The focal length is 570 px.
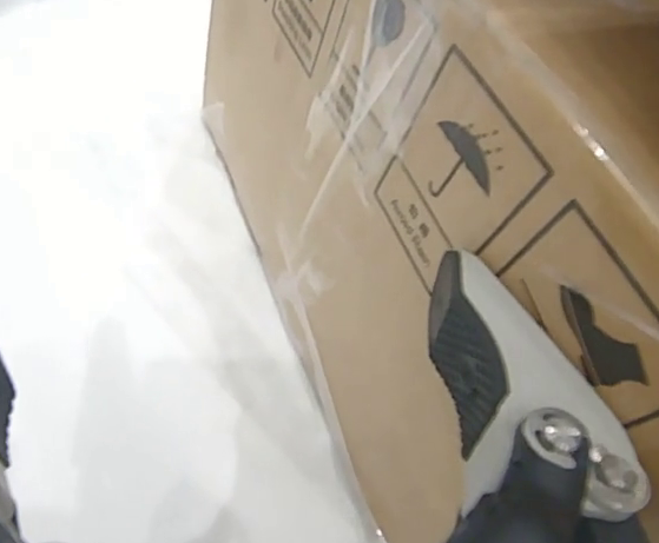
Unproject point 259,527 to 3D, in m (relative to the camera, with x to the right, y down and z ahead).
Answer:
(-0.024, 0.088, 0.199)

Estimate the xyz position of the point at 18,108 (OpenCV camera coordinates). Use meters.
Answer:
(-0.155, -0.082, 0.255)

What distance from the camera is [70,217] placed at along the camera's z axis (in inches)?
9.24

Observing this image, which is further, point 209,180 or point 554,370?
point 209,180

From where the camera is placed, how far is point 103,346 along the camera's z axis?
0.21 metres

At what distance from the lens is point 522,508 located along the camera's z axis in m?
0.08

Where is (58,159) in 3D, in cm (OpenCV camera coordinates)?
(-12.7, -5.3, 24.7)

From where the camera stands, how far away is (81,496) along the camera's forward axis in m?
0.19

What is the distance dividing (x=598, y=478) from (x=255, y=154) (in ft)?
0.55

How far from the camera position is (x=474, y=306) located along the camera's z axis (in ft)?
0.34

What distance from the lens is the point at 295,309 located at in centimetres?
21.8

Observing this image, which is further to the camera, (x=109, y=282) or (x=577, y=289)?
(x=109, y=282)

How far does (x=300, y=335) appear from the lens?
0.719ft

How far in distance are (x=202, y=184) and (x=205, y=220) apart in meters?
0.02

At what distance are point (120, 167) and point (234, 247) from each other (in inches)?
2.71

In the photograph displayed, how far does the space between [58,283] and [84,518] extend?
0.300ft

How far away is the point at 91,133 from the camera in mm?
259

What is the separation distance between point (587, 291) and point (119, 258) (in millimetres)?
184

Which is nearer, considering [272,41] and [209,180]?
[272,41]

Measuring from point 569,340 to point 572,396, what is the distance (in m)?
0.01

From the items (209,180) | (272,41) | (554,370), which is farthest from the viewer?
(209,180)

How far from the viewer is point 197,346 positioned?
0.22 meters

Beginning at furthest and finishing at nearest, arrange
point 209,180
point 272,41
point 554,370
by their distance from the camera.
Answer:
point 209,180, point 272,41, point 554,370
